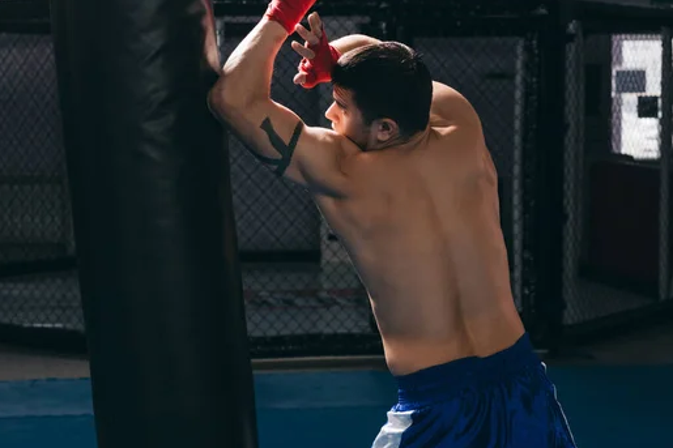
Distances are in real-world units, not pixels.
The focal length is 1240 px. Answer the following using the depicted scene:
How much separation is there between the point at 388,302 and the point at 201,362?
455mm

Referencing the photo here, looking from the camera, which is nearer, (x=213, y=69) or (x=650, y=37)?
(x=213, y=69)

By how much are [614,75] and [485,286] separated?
7.85 metres

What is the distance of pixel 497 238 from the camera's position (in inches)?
115

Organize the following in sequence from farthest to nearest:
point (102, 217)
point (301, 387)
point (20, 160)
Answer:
point (20, 160), point (301, 387), point (102, 217)

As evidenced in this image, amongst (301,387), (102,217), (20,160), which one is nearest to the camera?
(102,217)

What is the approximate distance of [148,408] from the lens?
277 centimetres

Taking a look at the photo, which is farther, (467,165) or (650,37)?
(650,37)

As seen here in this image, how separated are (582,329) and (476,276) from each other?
16.2 feet

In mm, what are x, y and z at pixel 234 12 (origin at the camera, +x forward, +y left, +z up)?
(6847, 565, 1174)

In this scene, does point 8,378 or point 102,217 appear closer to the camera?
point 102,217

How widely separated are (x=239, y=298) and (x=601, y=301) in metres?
6.74

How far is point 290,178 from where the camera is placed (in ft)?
9.03

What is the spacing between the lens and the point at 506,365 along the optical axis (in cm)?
292

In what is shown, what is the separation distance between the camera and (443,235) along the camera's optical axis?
283cm

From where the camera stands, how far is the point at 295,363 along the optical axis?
23.6 feet

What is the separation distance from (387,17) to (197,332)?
14.4ft

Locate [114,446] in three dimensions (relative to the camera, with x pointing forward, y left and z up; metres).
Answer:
(2.83, 0.51, -0.51)

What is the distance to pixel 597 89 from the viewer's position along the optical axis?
10235 mm

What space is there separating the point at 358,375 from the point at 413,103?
13.6ft

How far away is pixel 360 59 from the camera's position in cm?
274

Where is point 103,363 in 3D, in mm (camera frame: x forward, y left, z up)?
(2803, 528, -317)

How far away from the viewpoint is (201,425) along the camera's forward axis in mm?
2815
